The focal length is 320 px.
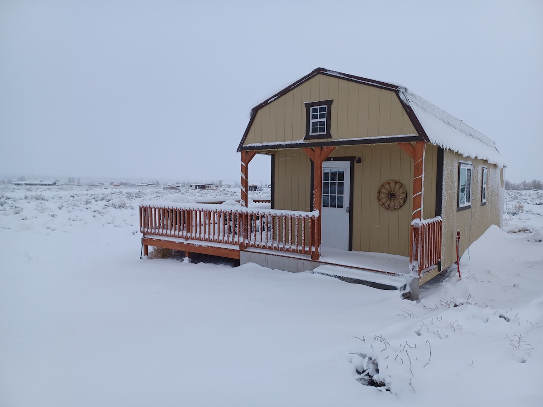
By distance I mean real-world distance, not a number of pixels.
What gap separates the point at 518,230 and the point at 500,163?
3.50 metres

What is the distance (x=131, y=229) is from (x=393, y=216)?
12745 millimetres

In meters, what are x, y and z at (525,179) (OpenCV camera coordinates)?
(42.36, -4.04, 52.62)

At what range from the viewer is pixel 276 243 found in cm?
734

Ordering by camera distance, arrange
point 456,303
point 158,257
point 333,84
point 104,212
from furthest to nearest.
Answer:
point 104,212 > point 158,257 > point 333,84 > point 456,303

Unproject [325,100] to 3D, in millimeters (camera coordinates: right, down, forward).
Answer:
(1166, -2219, 6793)

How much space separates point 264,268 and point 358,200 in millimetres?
2864

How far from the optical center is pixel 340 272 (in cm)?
618

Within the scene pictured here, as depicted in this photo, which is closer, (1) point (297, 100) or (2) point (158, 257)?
(1) point (297, 100)

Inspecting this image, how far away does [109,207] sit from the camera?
71.8ft

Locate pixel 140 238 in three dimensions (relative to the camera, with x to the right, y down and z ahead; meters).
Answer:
(-5.68, 1.52, 13.62)

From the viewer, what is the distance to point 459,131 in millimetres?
8656

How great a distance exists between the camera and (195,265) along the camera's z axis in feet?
26.6

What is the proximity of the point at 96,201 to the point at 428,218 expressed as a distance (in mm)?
25941

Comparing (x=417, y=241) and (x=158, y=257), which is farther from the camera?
(x=158, y=257)

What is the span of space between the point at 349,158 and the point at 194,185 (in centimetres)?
5134

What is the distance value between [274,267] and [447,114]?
6017 mm

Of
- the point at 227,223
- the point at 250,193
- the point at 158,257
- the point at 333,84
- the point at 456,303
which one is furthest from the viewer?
the point at 250,193

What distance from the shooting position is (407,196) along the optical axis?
7.21 metres

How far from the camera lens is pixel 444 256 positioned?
275 inches

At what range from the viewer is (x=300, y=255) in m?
7.01

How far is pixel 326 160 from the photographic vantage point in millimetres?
8258
